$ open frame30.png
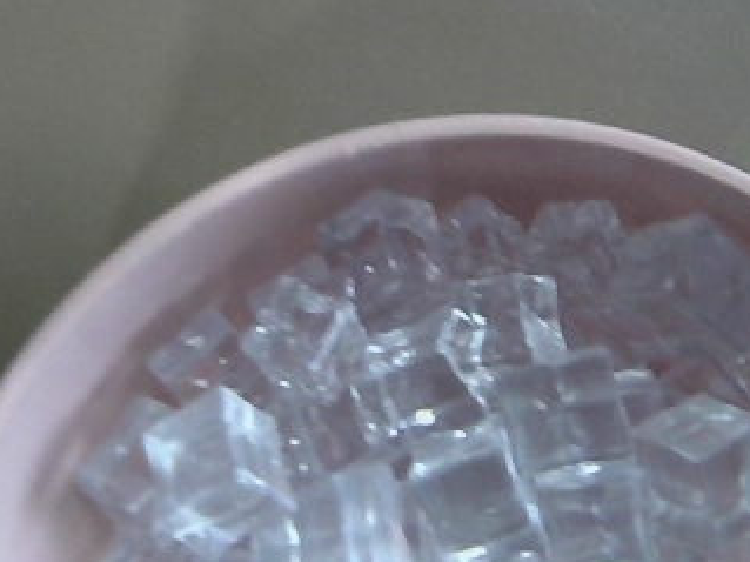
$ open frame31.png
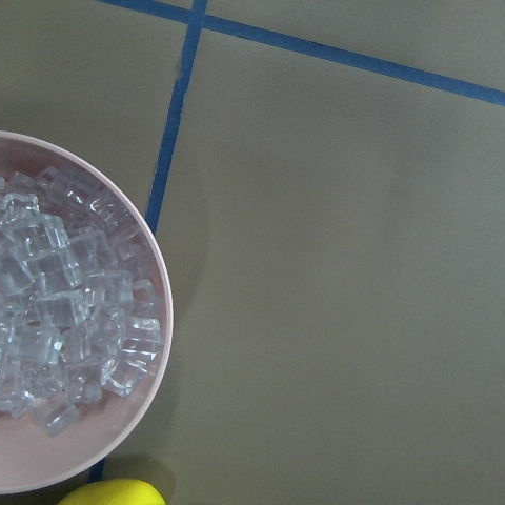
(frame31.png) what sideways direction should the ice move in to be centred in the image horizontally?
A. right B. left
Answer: A
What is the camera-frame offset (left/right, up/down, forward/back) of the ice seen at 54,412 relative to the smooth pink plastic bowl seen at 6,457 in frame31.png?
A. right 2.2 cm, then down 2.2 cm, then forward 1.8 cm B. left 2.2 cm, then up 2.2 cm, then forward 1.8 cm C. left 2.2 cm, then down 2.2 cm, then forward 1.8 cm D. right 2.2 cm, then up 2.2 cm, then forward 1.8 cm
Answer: D
